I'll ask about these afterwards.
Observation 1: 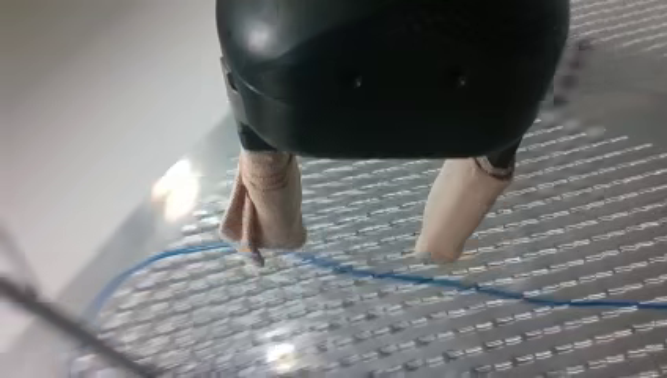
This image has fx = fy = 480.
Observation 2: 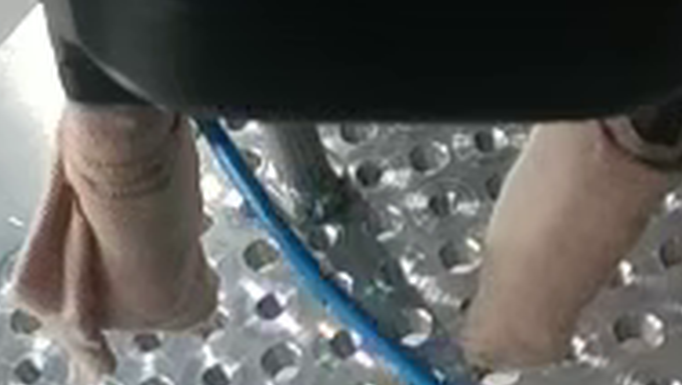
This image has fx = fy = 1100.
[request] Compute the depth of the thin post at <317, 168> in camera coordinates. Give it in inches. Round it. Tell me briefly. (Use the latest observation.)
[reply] Roughly 10 in.
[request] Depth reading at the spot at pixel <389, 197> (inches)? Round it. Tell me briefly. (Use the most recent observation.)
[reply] It's about 10 in away.
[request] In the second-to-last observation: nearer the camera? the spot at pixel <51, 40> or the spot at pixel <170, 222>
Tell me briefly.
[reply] The spot at pixel <170, 222> is closest.
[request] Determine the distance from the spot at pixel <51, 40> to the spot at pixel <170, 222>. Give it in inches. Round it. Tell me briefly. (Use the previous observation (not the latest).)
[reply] It comes to 15 in.
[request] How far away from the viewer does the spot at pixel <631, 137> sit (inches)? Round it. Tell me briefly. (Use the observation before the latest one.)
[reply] Its depth is about 17 in.
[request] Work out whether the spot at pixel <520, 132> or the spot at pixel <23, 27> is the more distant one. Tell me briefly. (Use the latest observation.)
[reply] The spot at pixel <23, 27>.
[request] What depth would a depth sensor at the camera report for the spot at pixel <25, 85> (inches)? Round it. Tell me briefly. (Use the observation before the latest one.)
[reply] Somewhere near 22 in.
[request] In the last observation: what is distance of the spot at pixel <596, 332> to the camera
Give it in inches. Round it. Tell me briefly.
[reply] 9 in from the camera.
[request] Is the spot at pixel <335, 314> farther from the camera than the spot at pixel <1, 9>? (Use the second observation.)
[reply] No.
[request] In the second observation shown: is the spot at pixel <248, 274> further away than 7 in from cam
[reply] Yes.
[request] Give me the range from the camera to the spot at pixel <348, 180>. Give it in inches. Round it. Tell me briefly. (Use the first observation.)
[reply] 17 in.
